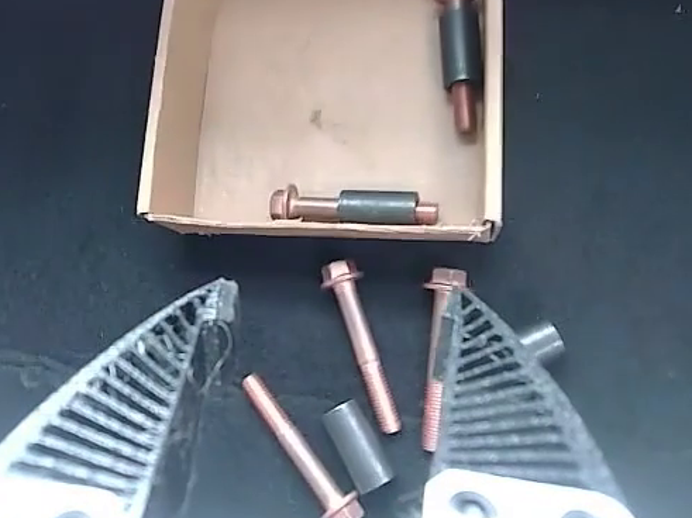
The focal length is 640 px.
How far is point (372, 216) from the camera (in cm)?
27.3
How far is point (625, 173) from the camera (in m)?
0.268
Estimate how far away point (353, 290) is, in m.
0.280
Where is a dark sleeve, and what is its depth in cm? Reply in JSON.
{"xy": [358, 445], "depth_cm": 26.6}
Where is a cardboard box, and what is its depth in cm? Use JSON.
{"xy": [168, 72], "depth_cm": 30.2}
